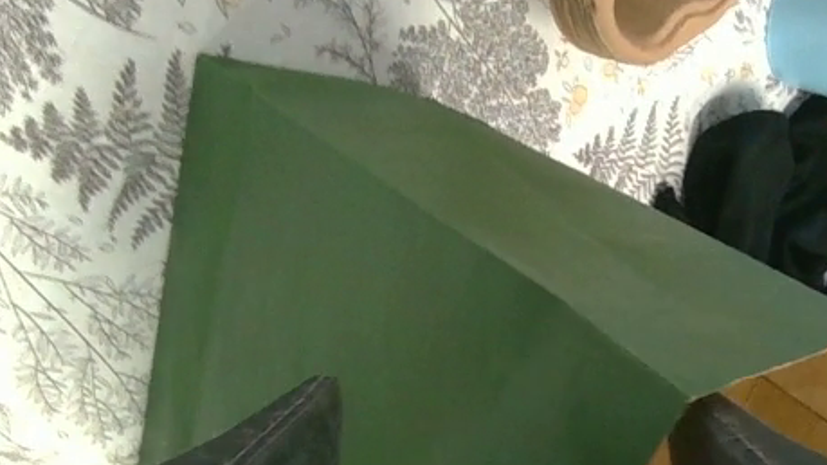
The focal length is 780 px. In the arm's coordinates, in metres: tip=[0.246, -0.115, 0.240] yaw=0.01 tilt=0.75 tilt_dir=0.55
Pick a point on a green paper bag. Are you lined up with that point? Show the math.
Green paper bag: pixel (406, 258)
Going straight down, the gripper lands at: (507, 381)
Offset right in the image ~ 0.007 m (measured parallel to the ground, though from here the point appears left of the landing spot)
Offset up in the image ~ 0.004 m
Image right, in the arm's axes = (cos(yaw), sin(yaw)) = (cos(0.01), sin(0.01)) = (1.000, 0.010)
Image up, in the arm's axes = (-sin(yaw), cos(yaw)) = (-0.010, 1.000)
Move = offset right * image right + offset up * image up = 0.007 * (1.000, 0.010) + 0.004 * (-0.010, 1.000) = (0.007, 0.004) m
Goal = tip + move = (0.246, -0.115) + (0.007, 0.004) = (0.253, -0.111) m
Length of the move = sqrt(0.007**2 + 0.004**2) = 0.008 m
Lined up (within 0.02 m)? 0.008 < 0.02, so yes
